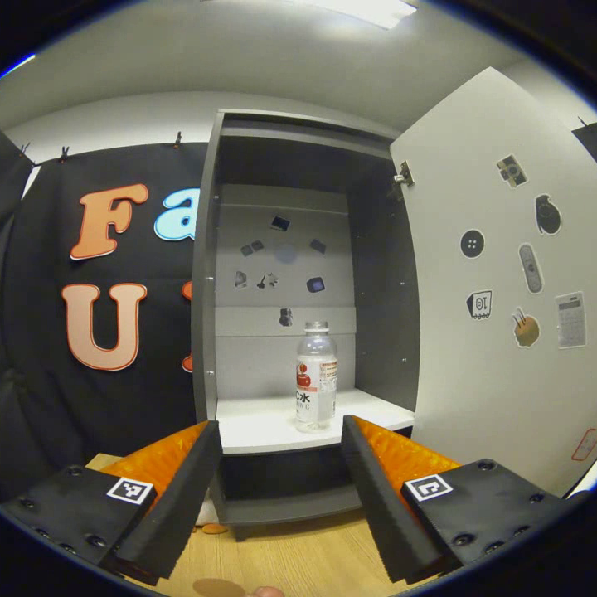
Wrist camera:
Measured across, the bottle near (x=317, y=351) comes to 6.3 centimeters.
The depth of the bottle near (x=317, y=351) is 38.2 centimeters.
